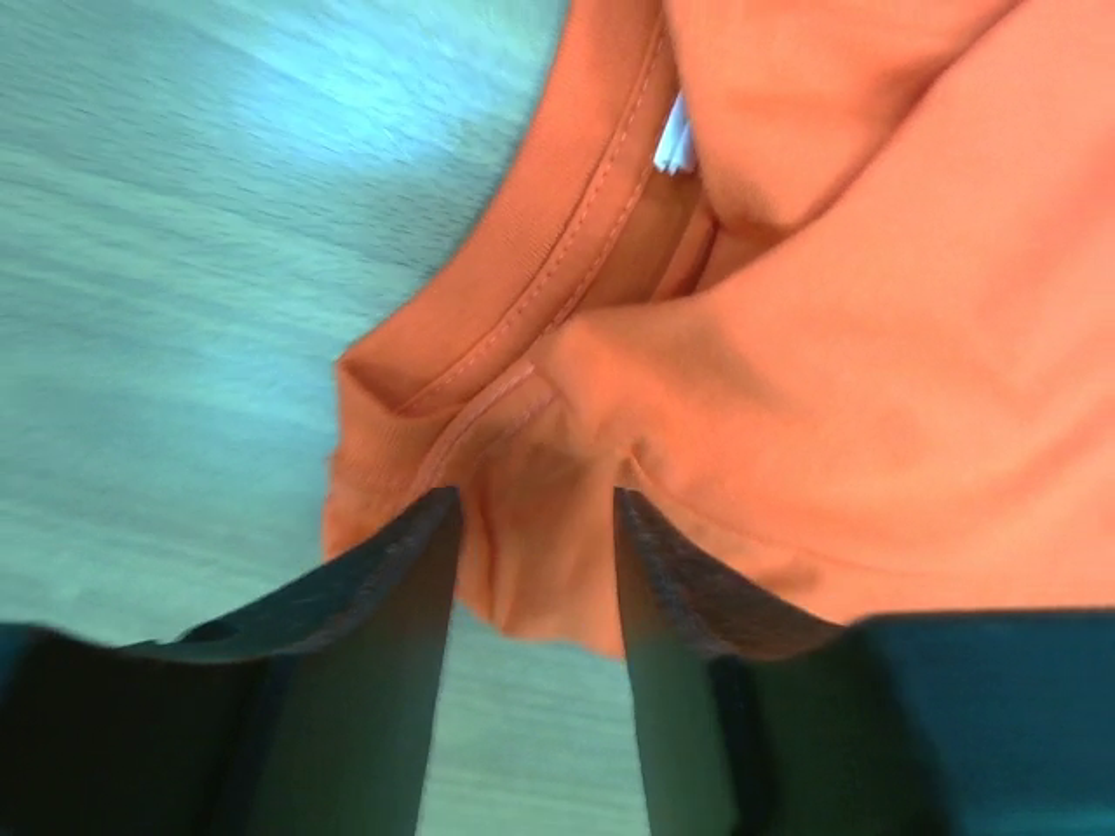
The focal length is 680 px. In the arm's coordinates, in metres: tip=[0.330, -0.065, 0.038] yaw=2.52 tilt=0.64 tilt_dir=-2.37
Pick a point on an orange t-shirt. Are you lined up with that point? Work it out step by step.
Orange t-shirt: pixel (837, 347)
Spot straight below the gripper: (530, 481)
Error right in the picture ≈ 0.064 m
Error up in the picture ≈ 0.033 m
Picture right, in the arm's axes = (cos(yaw), sin(yaw)) = (cos(2.52), sin(2.52)) = (-0.813, 0.582)
Picture up, in the arm's axes = (-sin(yaw), cos(yaw)) = (-0.582, -0.813)
Move = error right × picture right + error up × picture up = 0.064 × (-0.813, 0.582) + 0.033 × (-0.582, -0.813) = (-0.071, 0.010) m
New position = tip + move = (0.330, -0.065) + (-0.071, 0.010) = (0.259, -0.055) m
Distance to move = √((-0.071)² + 0.010²) = 0.072 m
Lined up (within 0.02 m)? 0.072 ≥ 0.02, so no
